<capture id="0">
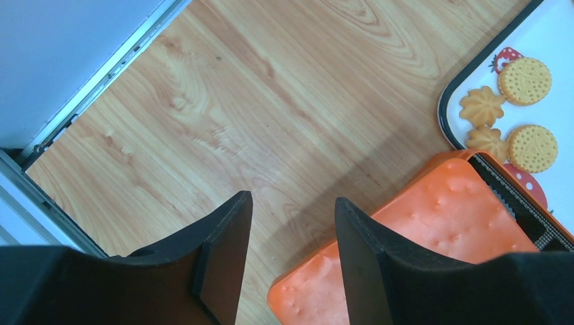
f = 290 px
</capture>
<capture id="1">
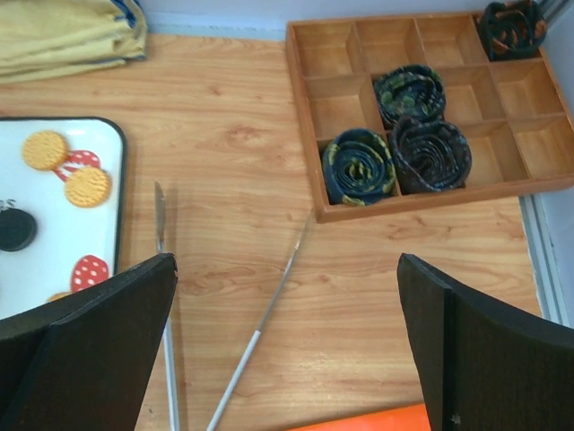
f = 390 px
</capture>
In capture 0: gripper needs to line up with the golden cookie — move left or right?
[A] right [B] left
A
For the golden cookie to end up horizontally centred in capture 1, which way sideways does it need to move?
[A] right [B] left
A
